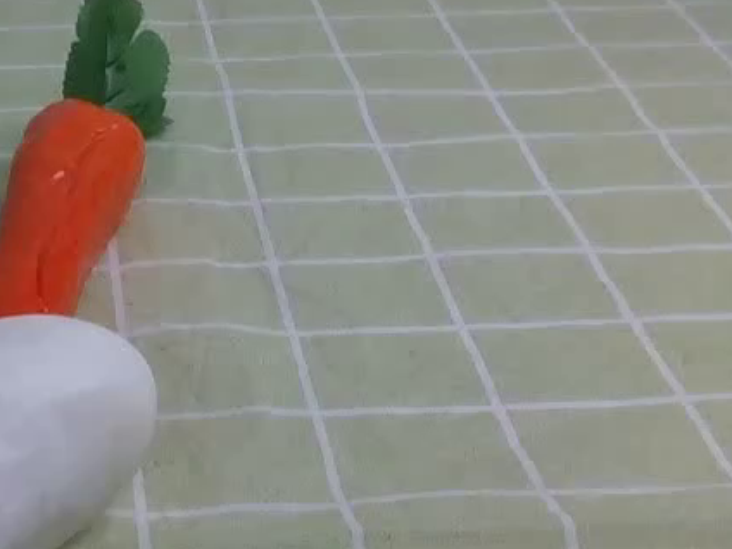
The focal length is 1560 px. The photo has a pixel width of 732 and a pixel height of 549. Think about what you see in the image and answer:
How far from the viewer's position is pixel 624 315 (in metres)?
0.460

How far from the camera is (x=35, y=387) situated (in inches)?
12.67

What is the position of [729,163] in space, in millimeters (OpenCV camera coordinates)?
(117, -36, 548)

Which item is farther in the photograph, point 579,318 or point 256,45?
point 256,45

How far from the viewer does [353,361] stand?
1.408 feet

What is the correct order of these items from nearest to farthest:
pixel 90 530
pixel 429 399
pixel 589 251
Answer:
pixel 90 530 → pixel 429 399 → pixel 589 251

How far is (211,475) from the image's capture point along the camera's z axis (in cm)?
37.8

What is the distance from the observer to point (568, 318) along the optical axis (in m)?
0.456

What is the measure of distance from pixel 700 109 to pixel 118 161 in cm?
22.6

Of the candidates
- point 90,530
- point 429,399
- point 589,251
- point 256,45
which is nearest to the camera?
point 90,530

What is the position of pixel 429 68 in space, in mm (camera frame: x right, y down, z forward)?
(22, -77, 606)

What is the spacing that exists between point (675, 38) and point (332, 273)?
0.232 metres

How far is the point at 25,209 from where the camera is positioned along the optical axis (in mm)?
434

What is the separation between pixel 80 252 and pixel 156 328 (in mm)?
30

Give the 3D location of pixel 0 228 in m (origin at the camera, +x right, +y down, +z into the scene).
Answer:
(-0.102, -0.014, 0.434)

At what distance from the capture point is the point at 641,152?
55.3 centimetres

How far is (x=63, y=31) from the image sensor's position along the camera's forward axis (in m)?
0.619

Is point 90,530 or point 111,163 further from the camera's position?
point 111,163

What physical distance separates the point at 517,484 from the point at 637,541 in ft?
0.104

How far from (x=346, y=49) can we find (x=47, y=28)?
0.389 feet

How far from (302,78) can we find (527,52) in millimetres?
91

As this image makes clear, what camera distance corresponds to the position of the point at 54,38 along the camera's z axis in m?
0.612

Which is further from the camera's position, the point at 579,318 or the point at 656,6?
the point at 656,6
